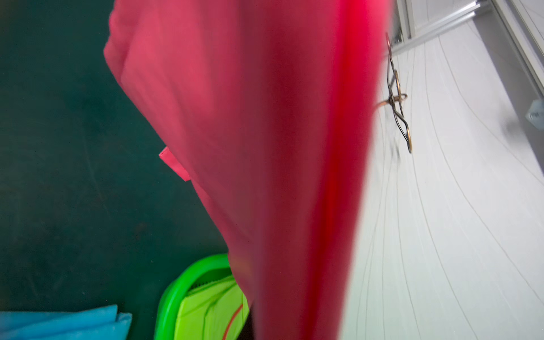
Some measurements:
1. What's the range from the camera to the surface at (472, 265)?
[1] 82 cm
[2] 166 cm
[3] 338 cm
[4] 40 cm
4
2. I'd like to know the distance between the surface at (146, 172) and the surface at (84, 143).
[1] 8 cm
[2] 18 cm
1
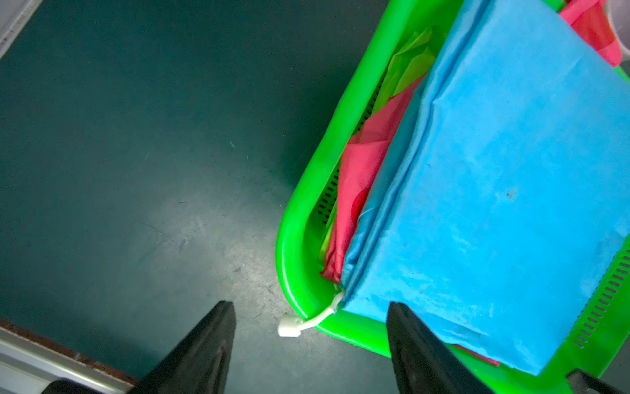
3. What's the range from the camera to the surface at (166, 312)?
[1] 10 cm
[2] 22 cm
2
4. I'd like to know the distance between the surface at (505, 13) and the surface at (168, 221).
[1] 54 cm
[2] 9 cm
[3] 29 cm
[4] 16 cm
3
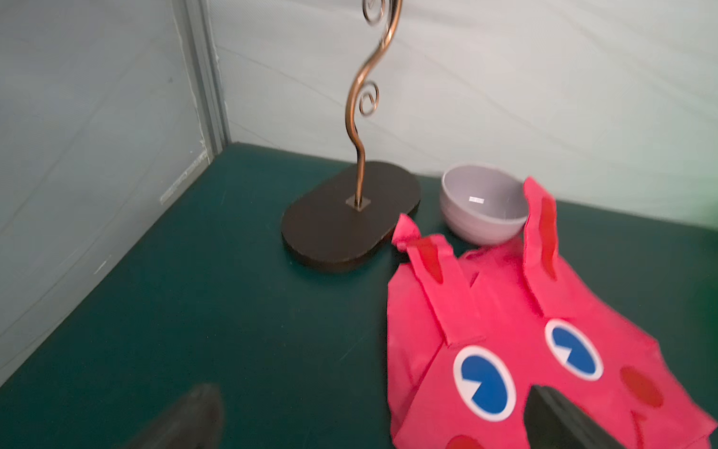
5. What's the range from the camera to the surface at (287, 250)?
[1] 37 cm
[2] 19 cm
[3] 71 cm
1
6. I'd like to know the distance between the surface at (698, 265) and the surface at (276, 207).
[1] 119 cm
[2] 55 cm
2
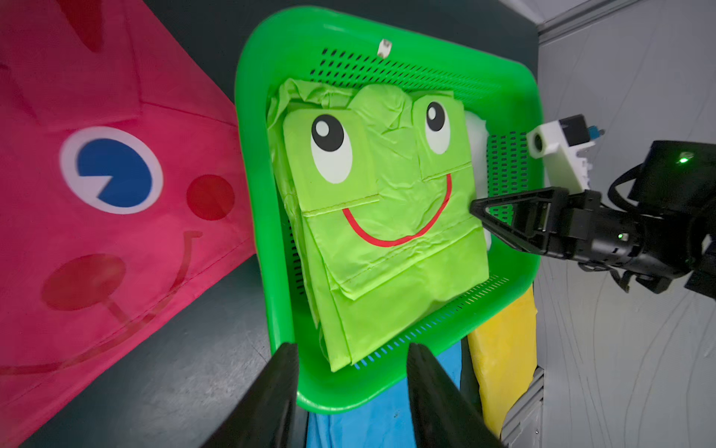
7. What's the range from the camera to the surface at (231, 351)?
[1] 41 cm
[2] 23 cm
2
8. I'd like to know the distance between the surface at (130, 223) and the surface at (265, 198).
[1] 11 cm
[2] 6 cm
1
